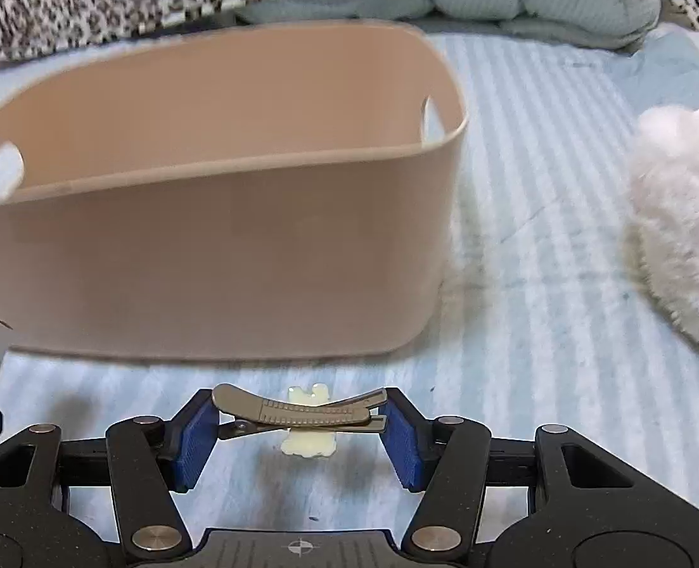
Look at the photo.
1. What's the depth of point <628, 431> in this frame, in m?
around 0.177 meters
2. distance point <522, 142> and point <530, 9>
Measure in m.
around 0.415 meters
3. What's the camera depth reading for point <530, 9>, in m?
around 0.602 meters
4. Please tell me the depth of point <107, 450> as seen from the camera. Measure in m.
around 0.077 meters
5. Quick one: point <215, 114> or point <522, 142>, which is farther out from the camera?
point <522, 142>
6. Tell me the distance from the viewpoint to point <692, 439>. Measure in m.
around 0.169 meters
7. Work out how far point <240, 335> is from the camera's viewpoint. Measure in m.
around 0.192 meters
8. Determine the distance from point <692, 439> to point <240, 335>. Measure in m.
around 0.215 meters
